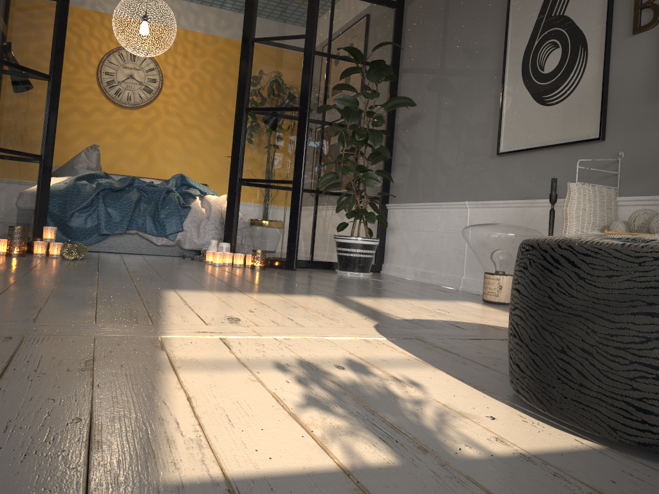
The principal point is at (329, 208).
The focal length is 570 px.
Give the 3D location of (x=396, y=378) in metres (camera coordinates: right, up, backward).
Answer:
(0.15, -0.38, -1.27)

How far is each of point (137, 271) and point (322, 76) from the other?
2.35 meters

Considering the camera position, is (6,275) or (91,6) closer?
(6,275)

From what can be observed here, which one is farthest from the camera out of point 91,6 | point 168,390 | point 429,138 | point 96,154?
point 91,6

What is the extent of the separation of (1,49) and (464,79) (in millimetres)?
3065

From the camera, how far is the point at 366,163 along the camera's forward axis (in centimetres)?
489

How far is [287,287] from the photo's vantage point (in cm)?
306

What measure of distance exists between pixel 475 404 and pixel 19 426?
79 centimetres

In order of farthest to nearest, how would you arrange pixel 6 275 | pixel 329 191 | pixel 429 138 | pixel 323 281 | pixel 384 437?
pixel 329 191
pixel 429 138
pixel 323 281
pixel 6 275
pixel 384 437

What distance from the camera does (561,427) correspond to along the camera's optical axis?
1017mm

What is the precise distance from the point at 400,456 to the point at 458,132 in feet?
11.4

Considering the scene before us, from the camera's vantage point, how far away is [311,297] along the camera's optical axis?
267 cm

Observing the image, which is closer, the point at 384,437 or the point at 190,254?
the point at 384,437

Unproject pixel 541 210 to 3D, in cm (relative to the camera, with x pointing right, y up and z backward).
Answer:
(120, -1, -322)

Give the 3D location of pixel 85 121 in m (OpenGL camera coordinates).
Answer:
(-2.79, 0.99, -6.51)

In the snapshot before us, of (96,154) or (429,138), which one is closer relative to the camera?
(429,138)

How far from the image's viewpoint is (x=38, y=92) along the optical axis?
3.85m

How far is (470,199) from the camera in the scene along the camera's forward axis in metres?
3.86

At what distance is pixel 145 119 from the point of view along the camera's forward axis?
6753mm

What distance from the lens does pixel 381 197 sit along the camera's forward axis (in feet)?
16.2

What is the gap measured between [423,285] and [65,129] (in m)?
4.64

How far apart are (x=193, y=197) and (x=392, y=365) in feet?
12.5

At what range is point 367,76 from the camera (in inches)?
170
